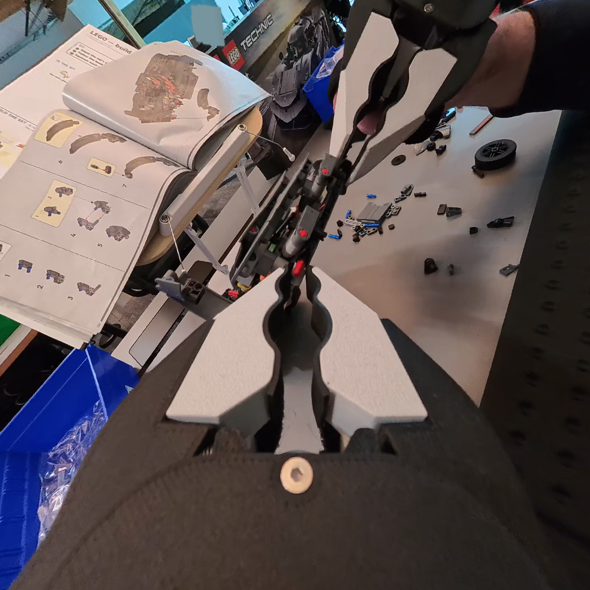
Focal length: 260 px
How far is the spot at (558, 51) from where the picture was taken?
21.4 centimetres
Which is the more distant of the spot at (583, 374) and the spot at (78, 177)?
The spot at (78, 177)
When you look at this picture and think about how far things are from the camera, which would you say is nearer, the spot at (581, 539) or the spot at (522, 427)?
The spot at (581, 539)
Can you tell how far the spot at (571, 159) is from the camera?
26.6 centimetres
